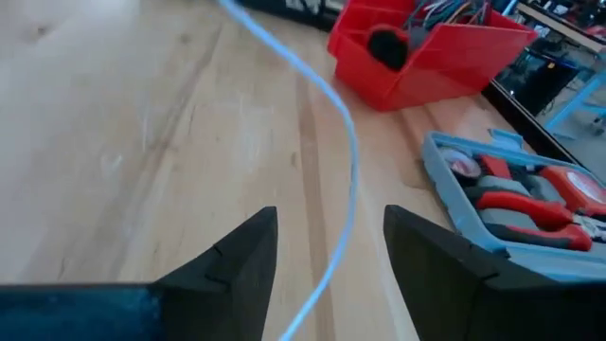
What distance is the spot at (552, 72) from the camera at?
1. 242 centimeters
2. 75 centimeters
3. 135 centimeters
4. 42 centimeters
1
What's the depth of the spot at (183, 16) in this frame?
1. 116 centimeters
2. 35 centimeters
3. 64 centimeters
4. 19 centimeters
2
Kindly provide the distance between the spot at (183, 16) and the spot at (313, 93).
1. 38 centimeters
2. 9 centimeters
3. 4 centimeters
4. 18 centimeters
4
The spot at (202, 231) or the spot at (313, 93): which one is farther away from the camera?
1. the spot at (202, 231)
2. the spot at (313, 93)
2
